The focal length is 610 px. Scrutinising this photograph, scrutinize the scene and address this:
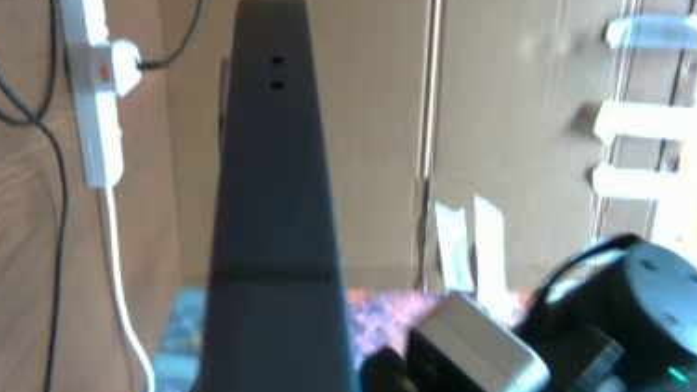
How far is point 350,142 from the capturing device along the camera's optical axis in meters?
1.051

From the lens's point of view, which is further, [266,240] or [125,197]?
[125,197]

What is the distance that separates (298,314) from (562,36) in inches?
40.46

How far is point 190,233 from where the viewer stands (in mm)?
1097

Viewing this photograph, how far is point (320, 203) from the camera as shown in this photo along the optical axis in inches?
3.25

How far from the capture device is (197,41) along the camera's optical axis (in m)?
0.972

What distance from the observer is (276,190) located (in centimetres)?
8.3

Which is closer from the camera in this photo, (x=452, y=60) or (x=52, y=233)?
(x=52, y=233)

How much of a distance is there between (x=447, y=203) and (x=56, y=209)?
71.9 centimetres

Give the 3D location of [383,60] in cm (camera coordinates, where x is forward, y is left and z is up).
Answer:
(100.3, -5.6, 22.4)

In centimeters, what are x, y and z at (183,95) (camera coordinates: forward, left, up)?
(100.2, 28.3, 17.1)

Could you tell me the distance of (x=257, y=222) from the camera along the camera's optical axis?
3.10 inches

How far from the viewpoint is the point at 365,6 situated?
970 millimetres

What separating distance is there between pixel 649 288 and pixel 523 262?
910mm

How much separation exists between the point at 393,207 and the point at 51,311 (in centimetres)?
67.9

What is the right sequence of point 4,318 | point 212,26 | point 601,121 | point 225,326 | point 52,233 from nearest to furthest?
point 225,326, point 4,318, point 52,233, point 212,26, point 601,121

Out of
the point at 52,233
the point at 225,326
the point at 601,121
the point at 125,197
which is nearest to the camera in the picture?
the point at 225,326

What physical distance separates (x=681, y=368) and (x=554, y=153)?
856 mm

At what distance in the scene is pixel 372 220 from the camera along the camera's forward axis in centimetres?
110.6

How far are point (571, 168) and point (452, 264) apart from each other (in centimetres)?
26.5

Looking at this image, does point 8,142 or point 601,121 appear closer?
point 8,142

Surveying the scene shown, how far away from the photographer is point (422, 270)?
1.148 meters

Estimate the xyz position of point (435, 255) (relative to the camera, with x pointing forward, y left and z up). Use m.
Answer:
(1.137, -0.156, -0.108)
